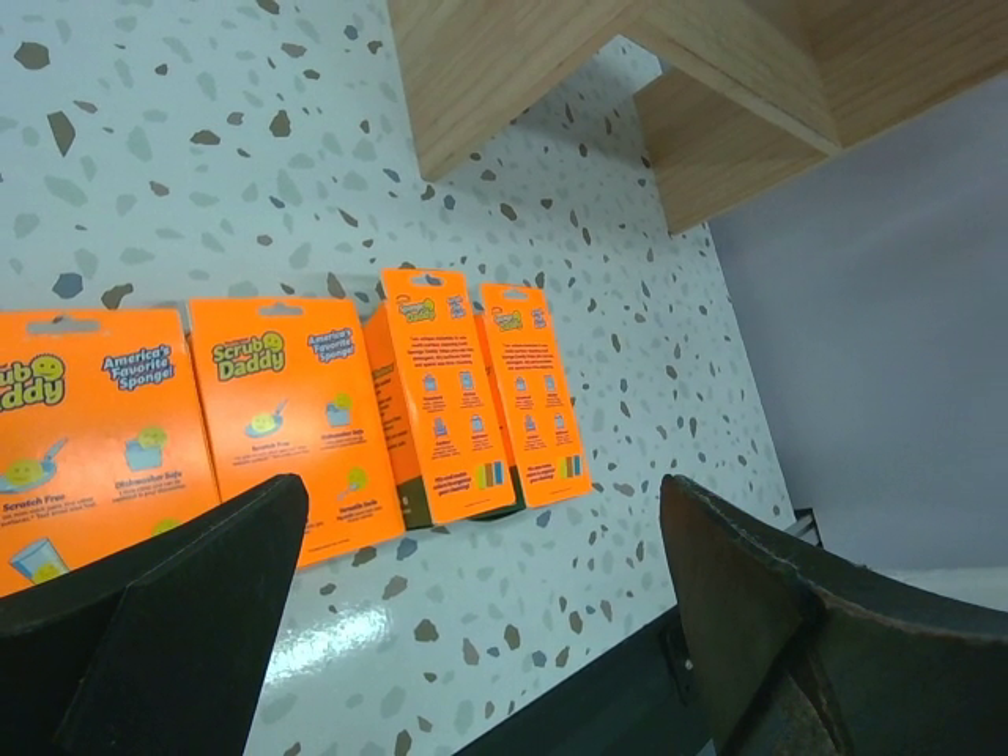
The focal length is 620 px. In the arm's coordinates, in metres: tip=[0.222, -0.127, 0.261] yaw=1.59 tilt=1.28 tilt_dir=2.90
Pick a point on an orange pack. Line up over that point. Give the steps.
Orange pack: pixel (281, 366)
Going straight down, the gripper lands at: (187, 549)
Offset right in the picture ≈ 0.022 m
Offset up in the picture ≈ 0.100 m
Picture right, in the arm's axes = (cos(yaw), sin(yaw)) = (cos(1.59), sin(1.59)) = (-0.019, 1.000)
Picture up, in the arm's axes = (-sin(yaw), cos(yaw)) = (-1.000, -0.019)
Move = offset right × picture right + offset up × picture up = 0.022 × (-0.019, 1.000) + 0.100 × (-1.000, -0.019) = (-0.100, 0.020) m
New position = tip + move = (0.222, -0.127) + (-0.100, 0.020) = (0.122, -0.107) m
Distance to move = √((-0.100)² + 0.020²) = 0.102 m
Lined up before the move (within 0.02 m)? 0.102 ≥ 0.02, so no
